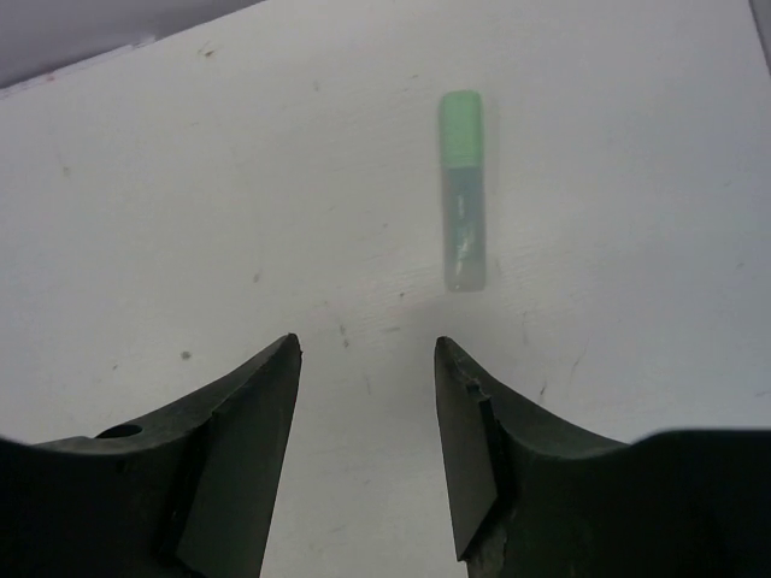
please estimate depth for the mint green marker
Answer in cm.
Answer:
27.7
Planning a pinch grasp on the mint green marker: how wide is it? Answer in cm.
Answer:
2.4
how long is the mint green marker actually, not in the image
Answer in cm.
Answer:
11.8
